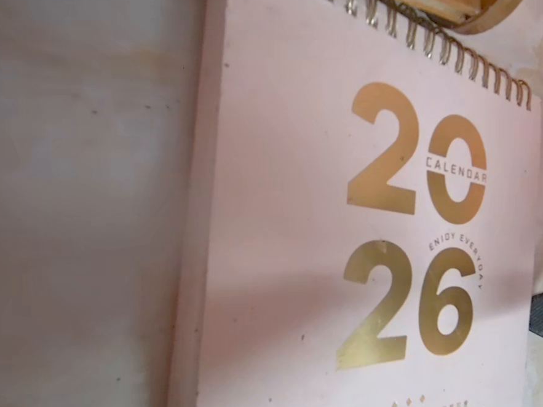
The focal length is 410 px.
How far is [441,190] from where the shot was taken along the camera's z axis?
14.0 centimetres

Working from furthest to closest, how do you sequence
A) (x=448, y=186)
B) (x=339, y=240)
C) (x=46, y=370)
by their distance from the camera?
(x=448, y=186) > (x=339, y=240) > (x=46, y=370)

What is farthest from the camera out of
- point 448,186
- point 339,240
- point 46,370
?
point 448,186

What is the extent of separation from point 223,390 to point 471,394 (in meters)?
0.106

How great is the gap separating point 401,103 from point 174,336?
0.305 feet

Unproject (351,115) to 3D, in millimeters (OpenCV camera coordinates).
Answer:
(24, -23, 120)

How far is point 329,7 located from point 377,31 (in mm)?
18

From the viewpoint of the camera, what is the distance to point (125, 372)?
102 mm

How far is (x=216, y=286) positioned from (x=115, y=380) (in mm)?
31

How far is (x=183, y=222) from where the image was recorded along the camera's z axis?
11.0 cm

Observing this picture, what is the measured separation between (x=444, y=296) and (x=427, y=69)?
0.075m

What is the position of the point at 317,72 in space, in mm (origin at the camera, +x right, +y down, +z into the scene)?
(13, -33, 115)

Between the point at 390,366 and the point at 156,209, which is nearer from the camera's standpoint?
the point at 156,209

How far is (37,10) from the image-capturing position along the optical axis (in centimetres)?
9.7

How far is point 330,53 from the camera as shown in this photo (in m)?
0.117

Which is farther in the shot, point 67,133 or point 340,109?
point 340,109

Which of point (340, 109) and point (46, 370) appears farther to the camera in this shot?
point (340, 109)

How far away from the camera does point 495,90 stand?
157 millimetres

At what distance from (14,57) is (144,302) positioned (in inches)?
2.12

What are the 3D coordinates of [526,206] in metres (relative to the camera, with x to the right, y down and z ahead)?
(0.112, 0.001, 0.166)

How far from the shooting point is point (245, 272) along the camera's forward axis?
10.4 cm

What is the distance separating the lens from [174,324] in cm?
10.8

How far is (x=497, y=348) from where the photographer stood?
0.155 m
